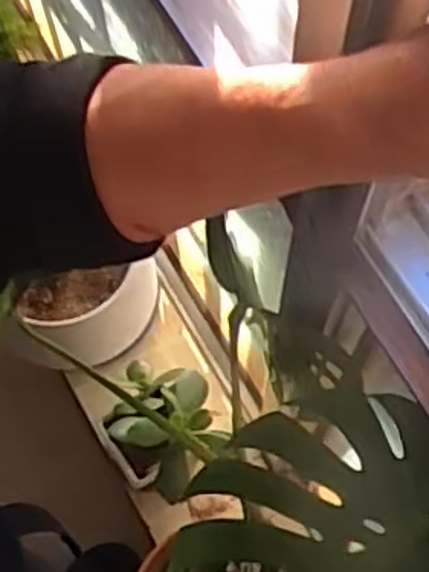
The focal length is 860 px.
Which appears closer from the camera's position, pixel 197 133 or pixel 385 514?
pixel 197 133

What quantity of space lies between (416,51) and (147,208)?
0.117 m

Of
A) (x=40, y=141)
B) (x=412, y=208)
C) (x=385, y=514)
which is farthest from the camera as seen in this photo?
(x=385, y=514)

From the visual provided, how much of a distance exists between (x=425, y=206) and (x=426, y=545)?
0.241m

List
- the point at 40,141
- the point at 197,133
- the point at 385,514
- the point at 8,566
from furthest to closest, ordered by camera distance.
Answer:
1. the point at 385,514
2. the point at 8,566
3. the point at 40,141
4. the point at 197,133

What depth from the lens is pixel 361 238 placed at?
1.497ft

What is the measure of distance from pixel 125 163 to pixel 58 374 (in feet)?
3.163

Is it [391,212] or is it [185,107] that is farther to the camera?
[391,212]

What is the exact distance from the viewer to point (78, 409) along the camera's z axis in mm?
1292

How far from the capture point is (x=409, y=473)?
57.6 centimetres

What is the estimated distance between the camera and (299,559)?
59.8 cm

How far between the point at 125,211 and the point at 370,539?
0.354m

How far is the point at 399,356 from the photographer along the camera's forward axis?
0.467 meters

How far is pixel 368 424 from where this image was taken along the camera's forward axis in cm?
58.1

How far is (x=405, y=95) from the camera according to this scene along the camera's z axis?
256 millimetres

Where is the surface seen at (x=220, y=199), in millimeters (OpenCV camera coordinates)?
(2, -31, 317)

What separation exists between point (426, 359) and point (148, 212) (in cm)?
20.0

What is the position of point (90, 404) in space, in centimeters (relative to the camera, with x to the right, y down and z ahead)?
(-18.6, 18.1, 130.9)

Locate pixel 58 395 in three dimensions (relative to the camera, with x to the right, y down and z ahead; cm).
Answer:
(-22.8, 16.3, 127.4)

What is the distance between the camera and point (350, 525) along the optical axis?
587 millimetres

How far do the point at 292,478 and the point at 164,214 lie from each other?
32.3cm

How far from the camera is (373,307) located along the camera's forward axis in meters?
0.467

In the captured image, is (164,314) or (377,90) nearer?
(377,90)
